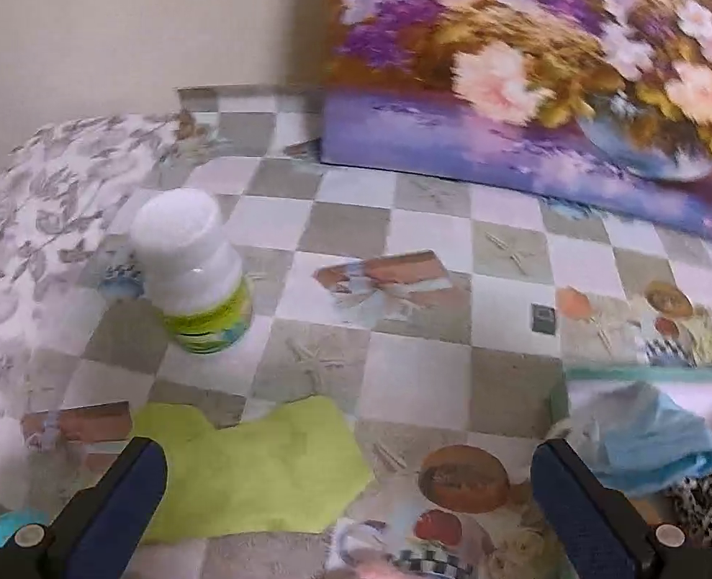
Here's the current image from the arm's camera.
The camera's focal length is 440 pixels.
Under 160 millimetres from the camera, the spot at pixel column 483, row 364? (yes/no)
No.

Give me the range from the camera to the spot at pixel column 198, row 22. Reply in plain English.
Maybe 425 millimetres.

Depth of the spot at pixel column 354, row 239 from the viewer? Reply in plain English.
About 347 millimetres.

